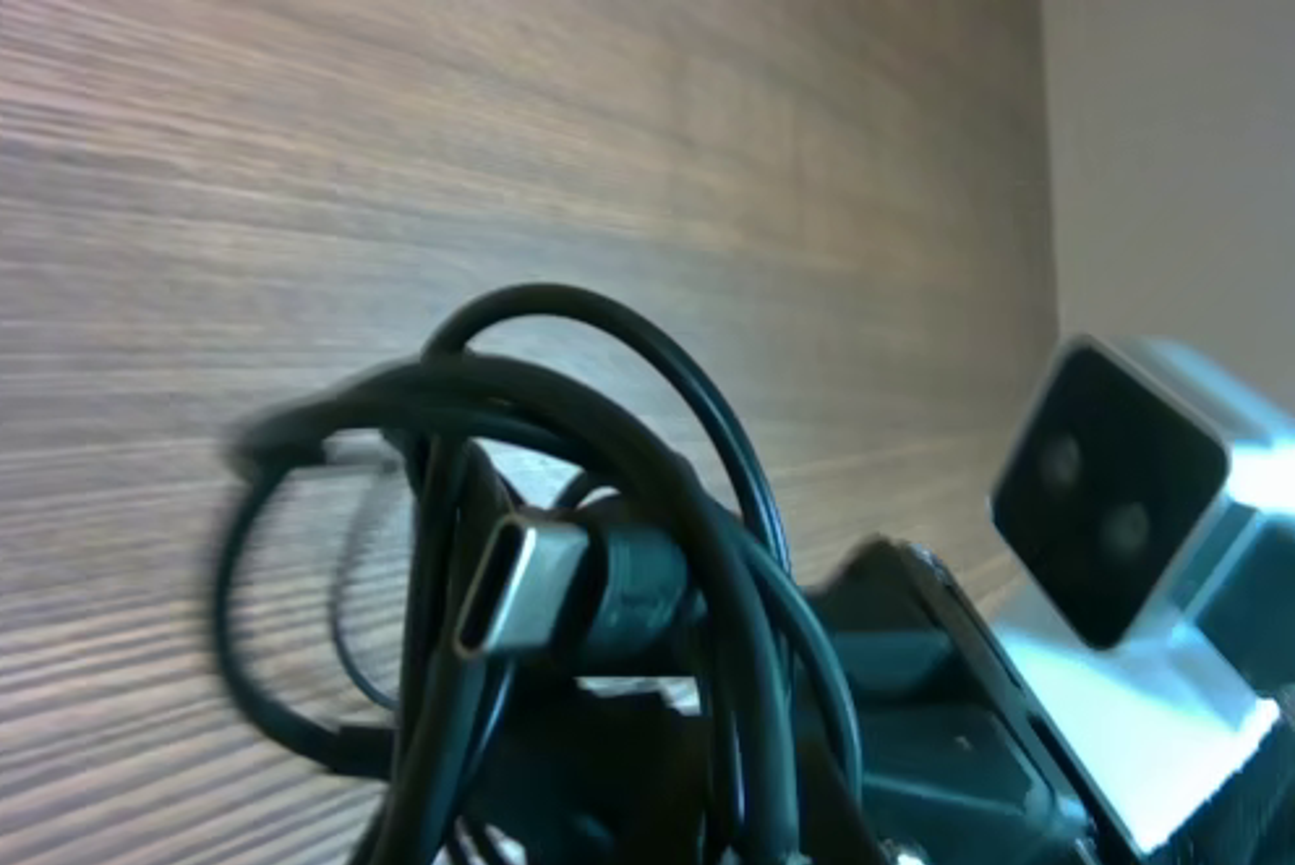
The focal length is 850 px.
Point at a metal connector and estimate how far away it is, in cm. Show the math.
Position in the image: (536, 547)
Endpoints: (475, 572), (562, 608)
Span in pixels = sqrt((562 - 475)^2 + (608 - 572)^2) = 94 px
True span ≈ 1.0 cm
Distance = focal length * true span / span in pixels = 850 * 1.0 / 94 = 9.0 cm
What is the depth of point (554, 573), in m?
0.093
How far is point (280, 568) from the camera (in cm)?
26.7
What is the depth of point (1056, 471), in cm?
15.0
